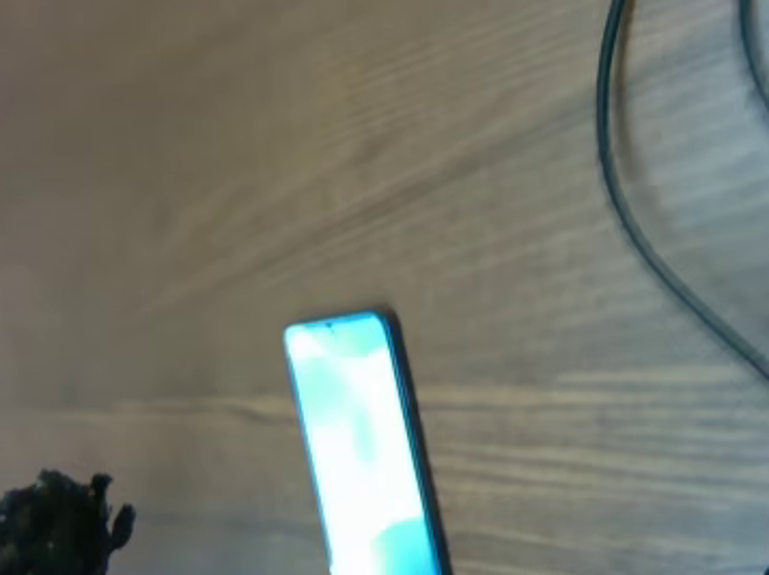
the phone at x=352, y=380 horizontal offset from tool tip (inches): 1.9 to the left
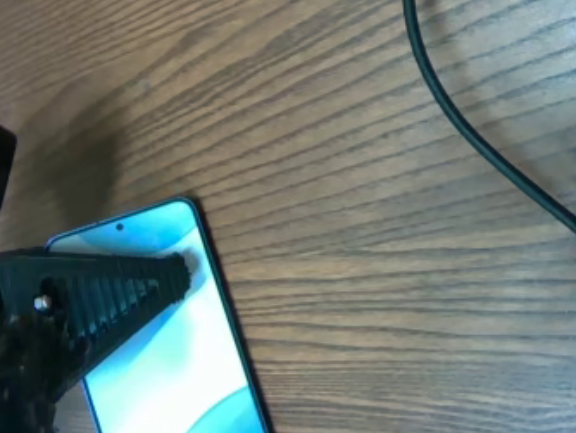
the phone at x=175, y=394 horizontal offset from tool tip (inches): 3.6 to the left
